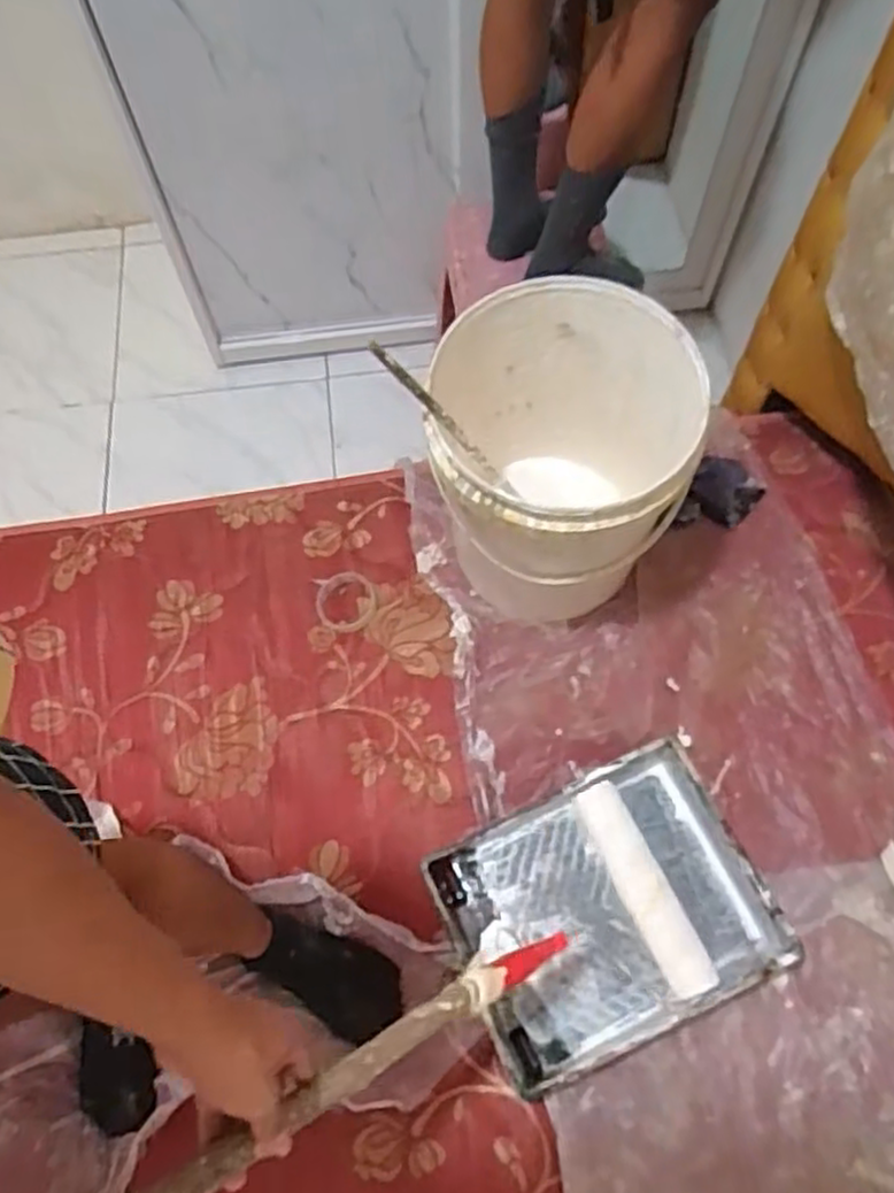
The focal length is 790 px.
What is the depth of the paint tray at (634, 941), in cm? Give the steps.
Opposite edges: (487, 1024), (762, 881)
True span ≈ 36.6 cm
Span in pixels = √((762 − 487)² + (1024 − 881)²) = 310 px
Distance from the camera = focal length × true span ÷ span in pixels = 790 × 36.6 ÷ 310 = 93.3 cm
